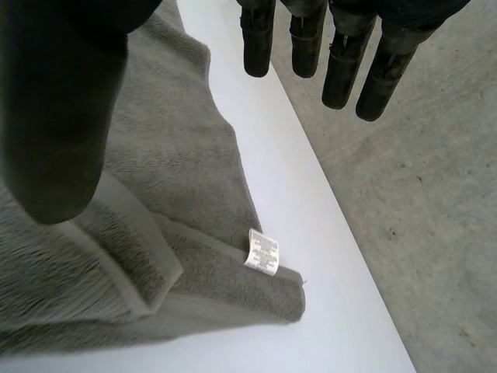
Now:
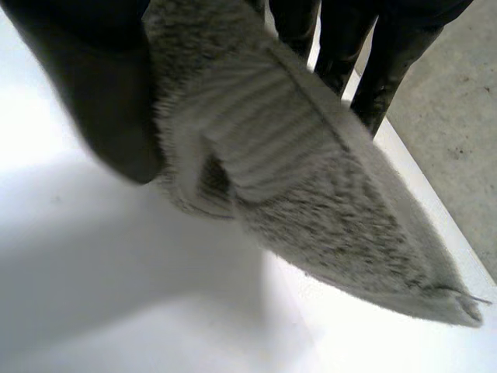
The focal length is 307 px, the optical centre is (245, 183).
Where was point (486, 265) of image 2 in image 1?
[408, 347]
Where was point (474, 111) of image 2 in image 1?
[407, 197]
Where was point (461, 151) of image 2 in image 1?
[394, 233]
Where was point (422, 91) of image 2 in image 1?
[364, 168]
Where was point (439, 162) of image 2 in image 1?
[374, 239]
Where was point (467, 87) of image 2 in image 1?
[403, 173]
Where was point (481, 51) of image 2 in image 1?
[416, 142]
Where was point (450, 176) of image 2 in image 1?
[383, 255]
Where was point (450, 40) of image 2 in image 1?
[391, 126]
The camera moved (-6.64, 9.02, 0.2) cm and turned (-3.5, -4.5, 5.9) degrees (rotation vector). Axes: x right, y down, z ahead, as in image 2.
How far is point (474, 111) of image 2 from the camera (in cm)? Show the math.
Same point in image 1: (407, 197)
Lens distortion: small
Without the rotation = (407, 197) rotated by (3.5, 4.5, -5.9) degrees = (439, 160)
Shift in y = 160 - 111 = 49 px
Pixels from centre = 160 - 183 = -23 px
Depth = (focal length * move down - pixels from centre * move ahead) / shift = (307 * 9.02 - (-23) * 0.2) / 49 = (2769.14 - (-4.6)) / 49 = 2773.74 / 49 = 56.6 cm
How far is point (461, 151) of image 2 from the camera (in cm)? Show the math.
Same point in image 1: (394, 233)
Lens distortion: small
Without the rotation = (394, 233) rotated by (3.5, 4.5, -5.9) degrees = (427, 198)
Shift in y = 198 - 151 = 47 px
Pixels from centre = 198 - 183 = 15 px
Depth = (focal length * move down - pixels from centre * move ahead) / shift = (307 * 9.02 - 15 * 0.2) / 47 = (2769.14 - 3) / 47 = 2766.14 / 47 = 58.9 cm
